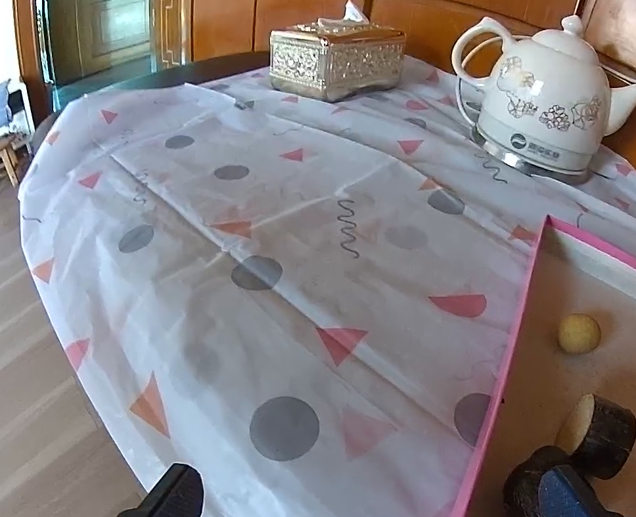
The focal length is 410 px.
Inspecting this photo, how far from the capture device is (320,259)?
256mm

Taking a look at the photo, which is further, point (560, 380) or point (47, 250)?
point (47, 250)

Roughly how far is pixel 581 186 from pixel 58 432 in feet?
3.290

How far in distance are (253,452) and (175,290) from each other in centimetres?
11.2

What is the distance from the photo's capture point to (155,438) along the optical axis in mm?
181

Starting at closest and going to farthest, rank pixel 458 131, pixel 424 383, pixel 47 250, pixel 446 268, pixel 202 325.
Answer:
pixel 424 383, pixel 202 325, pixel 446 268, pixel 47 250, pixel 458 131

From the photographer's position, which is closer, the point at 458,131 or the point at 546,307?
the point at 546,307

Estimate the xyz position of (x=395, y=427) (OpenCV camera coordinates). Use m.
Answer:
(0.034, 0.075, 0.166)

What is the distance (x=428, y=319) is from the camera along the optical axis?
0.219 m

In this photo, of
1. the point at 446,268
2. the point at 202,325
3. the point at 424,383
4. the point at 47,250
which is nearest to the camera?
the point at 424,383

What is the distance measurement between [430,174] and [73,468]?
799 millimetres

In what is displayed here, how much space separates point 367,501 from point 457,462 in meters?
0.045

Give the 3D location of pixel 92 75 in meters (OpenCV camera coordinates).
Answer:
(-2.173, -1.864, 3.173)

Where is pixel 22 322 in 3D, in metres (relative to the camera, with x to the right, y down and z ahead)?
(-0.807, 0.116, 0.875)

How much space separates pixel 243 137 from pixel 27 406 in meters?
0.788

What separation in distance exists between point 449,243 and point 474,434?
0.152m

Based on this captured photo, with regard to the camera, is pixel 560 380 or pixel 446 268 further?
pixel 446 268

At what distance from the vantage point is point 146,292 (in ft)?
0.761

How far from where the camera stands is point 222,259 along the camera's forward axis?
25.2 centimetres

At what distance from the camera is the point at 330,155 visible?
0.377 m

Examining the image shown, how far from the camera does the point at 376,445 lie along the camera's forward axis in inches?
6.29

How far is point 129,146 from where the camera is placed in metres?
0.400

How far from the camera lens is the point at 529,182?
35.7 cm
